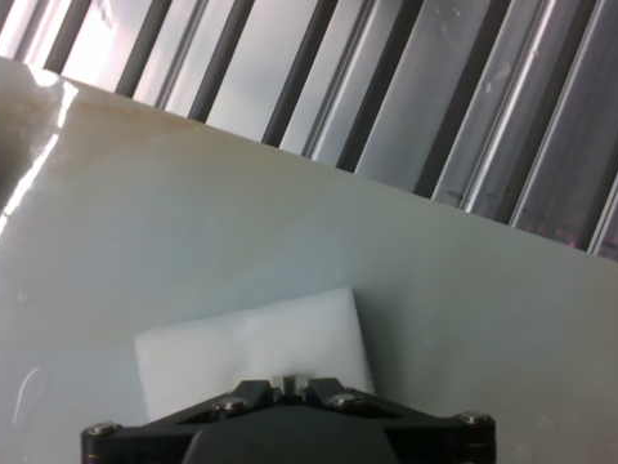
### Quick sanity check: pixel x=470, y=293 more than 700 mm out from the camera?
no

### Quick sanity check: pixel x=465, y=400 more than 200 mm out from the camera?
yes

### Quick sanity check: pixel x=537, y=159 more than 430 mm out from the camera?
no

